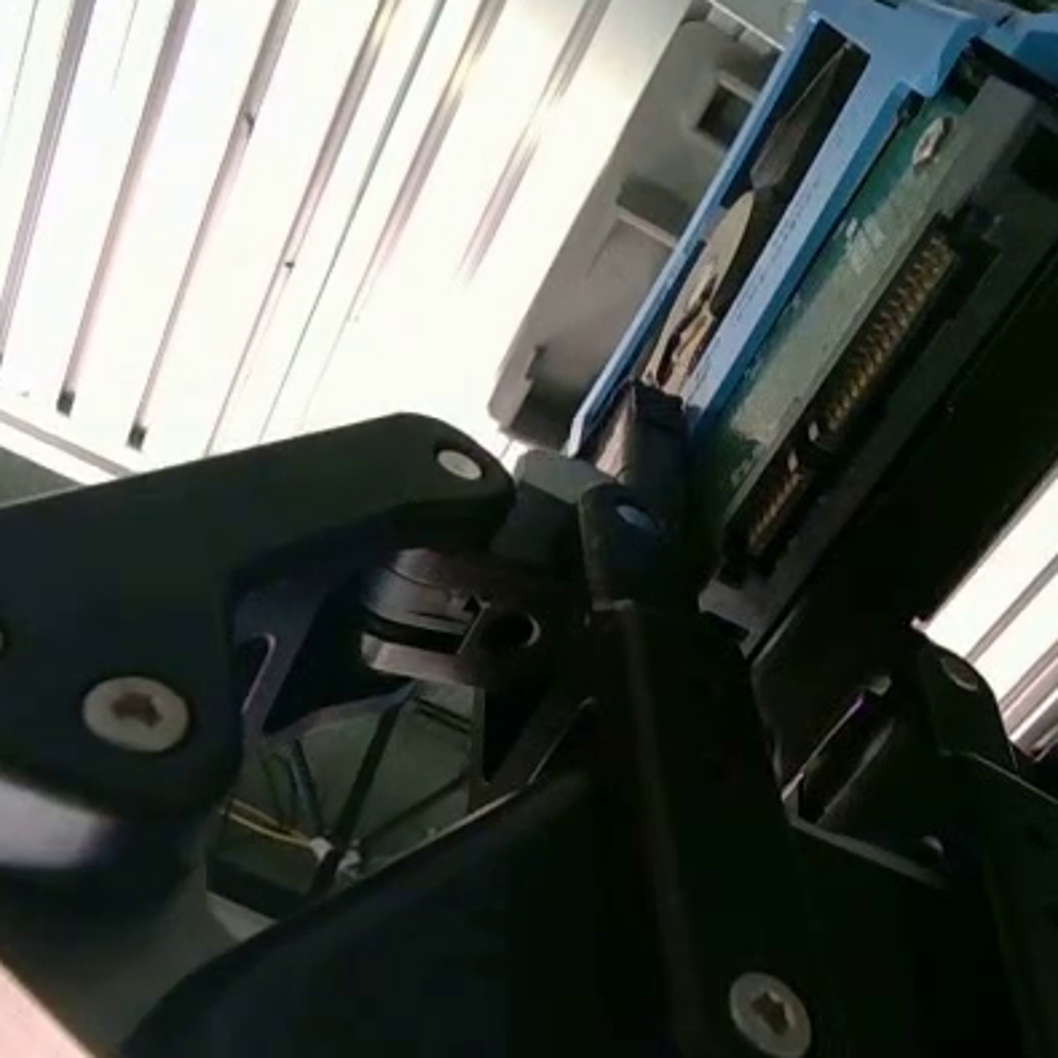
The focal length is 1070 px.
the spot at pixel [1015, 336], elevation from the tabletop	415 mm.
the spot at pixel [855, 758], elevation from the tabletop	426 mm.
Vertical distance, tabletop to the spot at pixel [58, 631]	466 mm.
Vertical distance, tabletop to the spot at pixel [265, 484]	440 mm.
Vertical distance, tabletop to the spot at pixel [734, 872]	470 mm.
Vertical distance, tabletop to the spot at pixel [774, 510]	411 mm.
